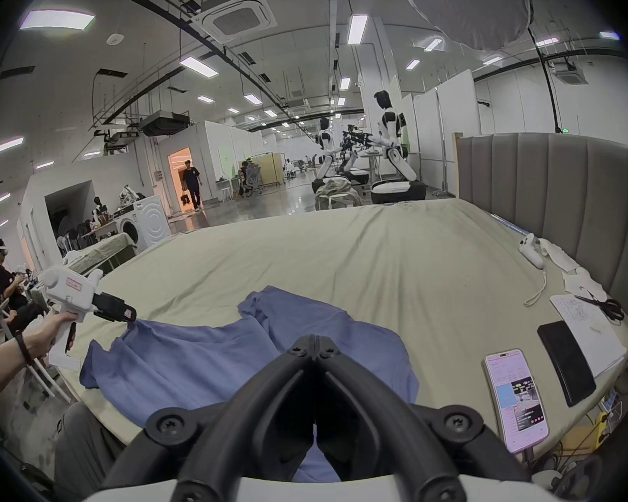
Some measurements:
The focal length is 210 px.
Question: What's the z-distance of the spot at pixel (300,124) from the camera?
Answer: 7.17 metres or so.

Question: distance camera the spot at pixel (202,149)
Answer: Its depth is about 6.09 metres.

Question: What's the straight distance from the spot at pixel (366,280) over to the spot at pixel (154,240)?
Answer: 3.02 metres or so.

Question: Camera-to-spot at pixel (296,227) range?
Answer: Estimated at 0.89 metres.

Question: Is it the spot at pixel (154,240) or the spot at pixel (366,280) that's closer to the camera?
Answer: The spot at pixel (366,280), I think.

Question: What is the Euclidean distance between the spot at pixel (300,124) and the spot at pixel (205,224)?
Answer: roughly 5.60 metres

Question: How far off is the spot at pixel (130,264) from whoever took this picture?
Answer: The camera is 0.87 metres from the spot at pixel (130,264).

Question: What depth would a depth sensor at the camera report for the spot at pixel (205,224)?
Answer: The depth is 4.18 metres.

